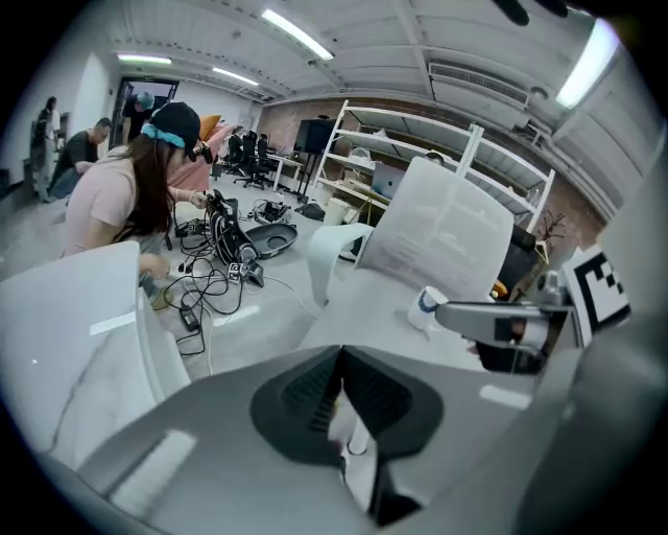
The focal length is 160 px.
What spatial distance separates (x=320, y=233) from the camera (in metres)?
0.27

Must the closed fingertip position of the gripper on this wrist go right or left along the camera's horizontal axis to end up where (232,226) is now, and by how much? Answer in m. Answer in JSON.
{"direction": "left", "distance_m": 0.526}

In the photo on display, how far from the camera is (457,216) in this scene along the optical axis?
0.44 m

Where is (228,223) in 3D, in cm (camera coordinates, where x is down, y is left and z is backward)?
(-21.3, 53.0, -65.1)

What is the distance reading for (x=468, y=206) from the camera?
423mm

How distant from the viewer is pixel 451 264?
477 mm

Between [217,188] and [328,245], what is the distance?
3046 mm

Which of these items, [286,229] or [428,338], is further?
[286,229]

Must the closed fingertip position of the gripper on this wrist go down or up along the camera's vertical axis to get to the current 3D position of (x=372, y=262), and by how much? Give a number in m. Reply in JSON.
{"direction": "up", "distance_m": 0.070}

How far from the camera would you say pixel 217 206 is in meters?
0.62

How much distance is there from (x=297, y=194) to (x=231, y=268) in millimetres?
3042

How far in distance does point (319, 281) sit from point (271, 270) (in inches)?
29.47

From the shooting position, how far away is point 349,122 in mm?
2400

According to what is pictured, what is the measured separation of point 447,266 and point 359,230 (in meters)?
0.34

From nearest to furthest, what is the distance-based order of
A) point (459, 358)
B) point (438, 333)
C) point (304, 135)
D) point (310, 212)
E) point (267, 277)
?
point (459, 358), point (438, 333), point (267, 277), point (310, 212), point (304, 135)

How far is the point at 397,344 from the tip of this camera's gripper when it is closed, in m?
0.26

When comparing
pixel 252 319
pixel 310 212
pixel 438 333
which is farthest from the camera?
pixel 310 212

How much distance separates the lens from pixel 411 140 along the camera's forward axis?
195.7 cm

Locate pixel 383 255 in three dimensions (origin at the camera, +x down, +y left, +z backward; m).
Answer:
(-0.041, -0.155, -0.533)

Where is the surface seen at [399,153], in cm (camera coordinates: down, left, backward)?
(-166.8, -87.9, -191.9)

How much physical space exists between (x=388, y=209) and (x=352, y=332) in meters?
0.38

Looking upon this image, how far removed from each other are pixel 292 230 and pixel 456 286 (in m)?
1.18

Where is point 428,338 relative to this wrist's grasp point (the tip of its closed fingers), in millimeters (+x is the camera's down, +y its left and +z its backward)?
(127, -221, -243)

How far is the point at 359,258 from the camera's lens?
57.4 centimetres

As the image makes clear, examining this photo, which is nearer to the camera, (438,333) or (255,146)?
(438,333)

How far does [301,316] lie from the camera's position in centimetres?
76.6

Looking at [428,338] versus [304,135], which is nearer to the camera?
[428,338]
